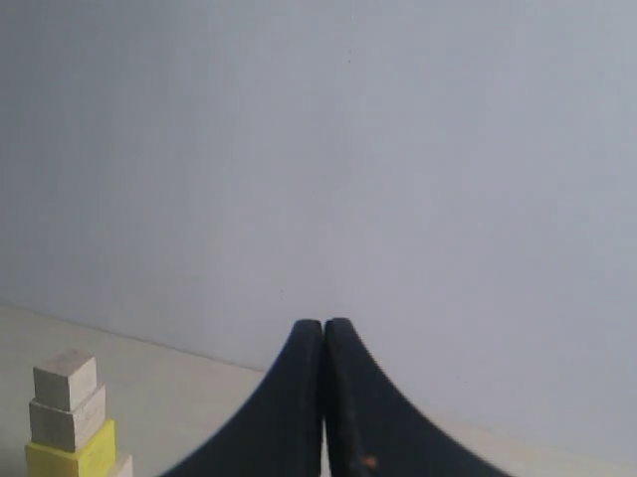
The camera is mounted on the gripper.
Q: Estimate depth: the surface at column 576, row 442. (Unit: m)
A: Its depth is about 0.720m.
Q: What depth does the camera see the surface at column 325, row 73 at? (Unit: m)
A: 0.662m.
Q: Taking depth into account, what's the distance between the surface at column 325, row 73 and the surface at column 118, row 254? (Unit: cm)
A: Around 47.7cm, point to point.
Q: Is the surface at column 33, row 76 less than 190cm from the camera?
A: yes
